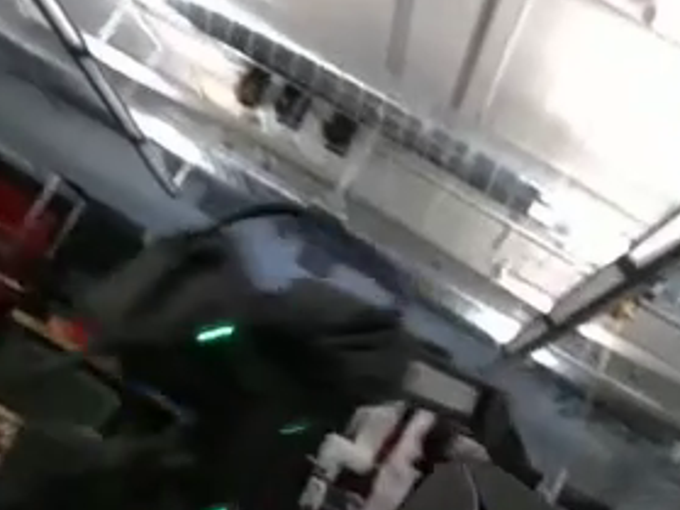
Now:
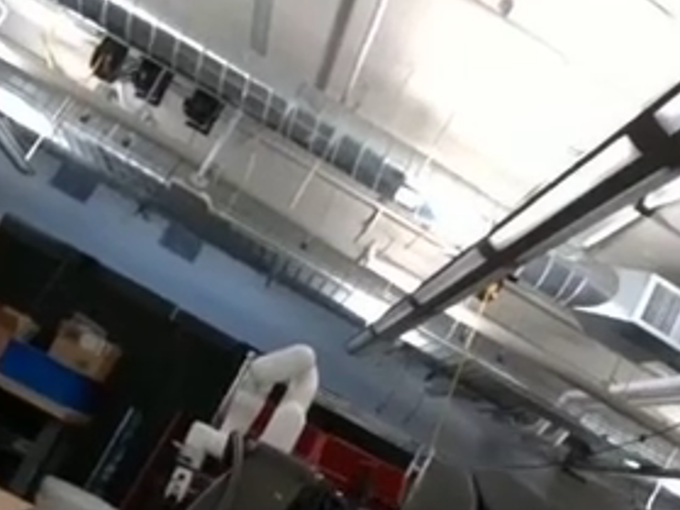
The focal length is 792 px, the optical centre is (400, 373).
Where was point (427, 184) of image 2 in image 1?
[563, 200]
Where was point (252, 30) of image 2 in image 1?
[389, 52]
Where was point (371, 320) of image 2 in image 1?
[503, 339]
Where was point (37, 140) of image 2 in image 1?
[186, 166]
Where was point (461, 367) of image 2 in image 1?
[595, 388]
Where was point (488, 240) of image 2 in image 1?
[628, 256]
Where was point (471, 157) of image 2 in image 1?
[608, 173]
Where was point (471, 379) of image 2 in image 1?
[605, 401]
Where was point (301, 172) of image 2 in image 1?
[434, 190]
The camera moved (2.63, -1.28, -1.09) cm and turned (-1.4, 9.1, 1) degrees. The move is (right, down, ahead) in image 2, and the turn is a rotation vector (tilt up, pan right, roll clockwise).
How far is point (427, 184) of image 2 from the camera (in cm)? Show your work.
In image 1: (563, 200)
Lens distortion: small
Without the rotation = (563, 200) rotated by (1.4, -9.1, -1) degrees = (432, 181)
Parallax in x = 432 - 427 = 5 px, too small to triangulate
Estimated depth: about 381.6 cm
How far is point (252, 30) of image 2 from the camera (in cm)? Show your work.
In image 1: (389, 52)
Lens distortion: small
Without the rotation = (389, 52) rotated by (1.4, -9.1, -1) degrees = (255, 25)
Parallax in y = 25 - 30 = -5 px, too small to triangulate
Estimated depth: about 368.0 cm
